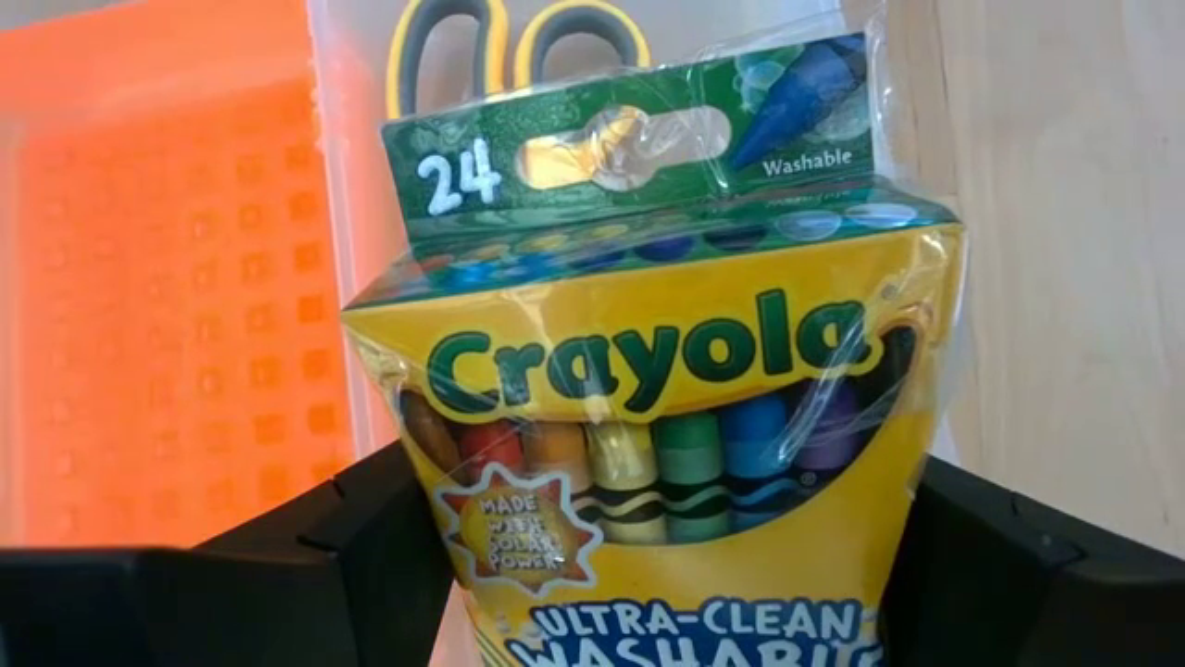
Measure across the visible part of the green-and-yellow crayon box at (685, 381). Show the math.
Real span ~ 6.5 cm
Edge pixels: (401, 432), (950, 334)
Span in the image = sqrt((950 - 401)**2 + (432 - 334)**2) = 558 px
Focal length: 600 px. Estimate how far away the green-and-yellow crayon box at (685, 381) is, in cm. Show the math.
Depth = focal length * real span / span in the image = 600 * 6.5 / 558 = 7.0 cm
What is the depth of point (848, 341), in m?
0.065
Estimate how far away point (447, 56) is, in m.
0.180
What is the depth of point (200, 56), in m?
0.187
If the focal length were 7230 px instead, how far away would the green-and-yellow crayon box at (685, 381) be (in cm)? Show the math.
Depth = focal length * real span / span in the image = 7230 * 6.5 / 558 = 84.2 cm
